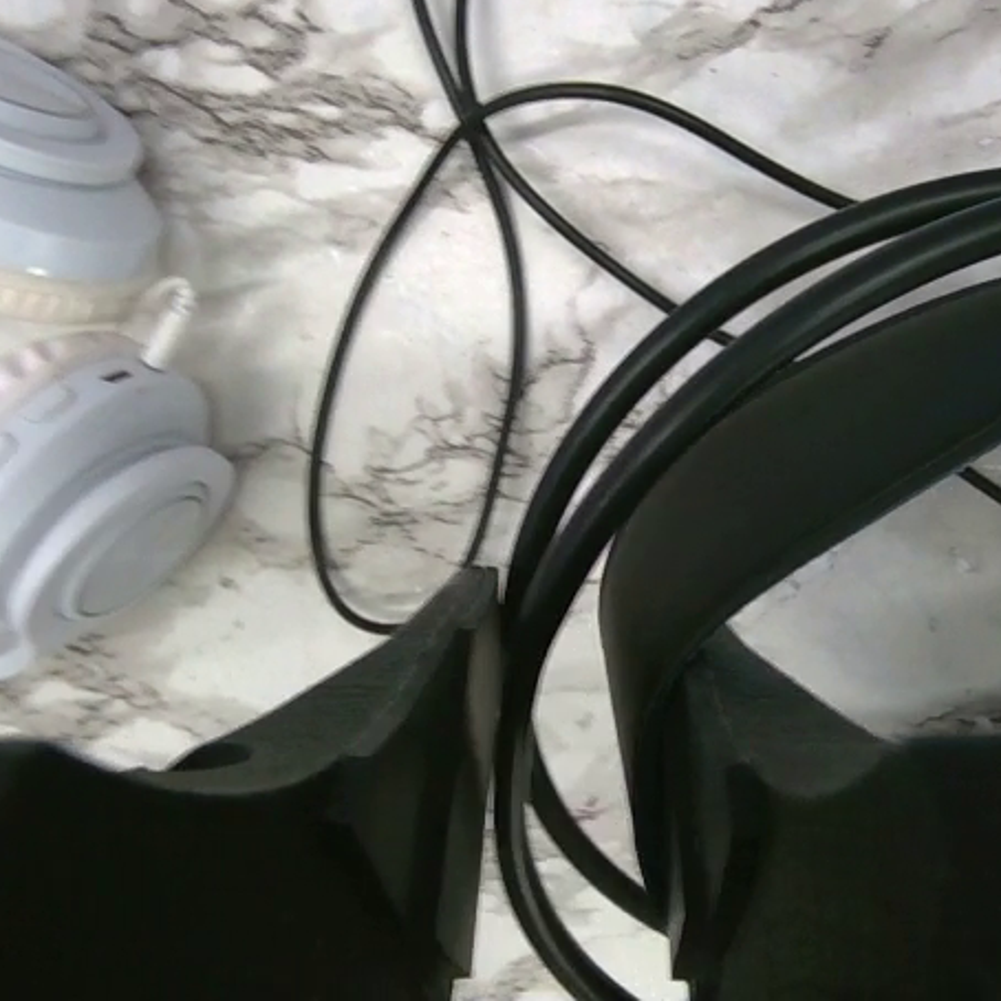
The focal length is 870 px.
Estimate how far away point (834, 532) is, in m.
0.105
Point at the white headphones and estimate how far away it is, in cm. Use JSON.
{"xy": [67, 481], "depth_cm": 20.5}
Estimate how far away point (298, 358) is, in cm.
25.7
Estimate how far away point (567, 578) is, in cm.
13.3
